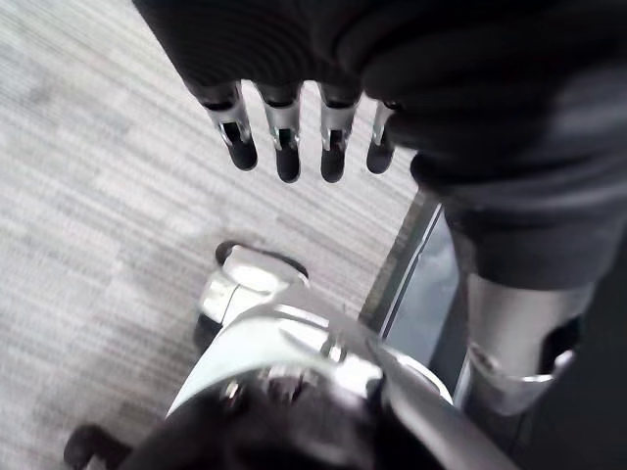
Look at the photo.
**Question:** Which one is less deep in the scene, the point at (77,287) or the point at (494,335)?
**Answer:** the point at (494,335)

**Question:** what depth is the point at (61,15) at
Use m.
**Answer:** about 0.528 metres

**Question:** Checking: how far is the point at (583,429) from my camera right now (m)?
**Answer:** about 0.478 metres

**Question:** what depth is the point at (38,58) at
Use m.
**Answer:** about 0.514 metres

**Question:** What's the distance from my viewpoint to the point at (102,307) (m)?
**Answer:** about 0.513 metres

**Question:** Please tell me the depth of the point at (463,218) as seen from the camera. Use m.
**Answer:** about 0.070 metres

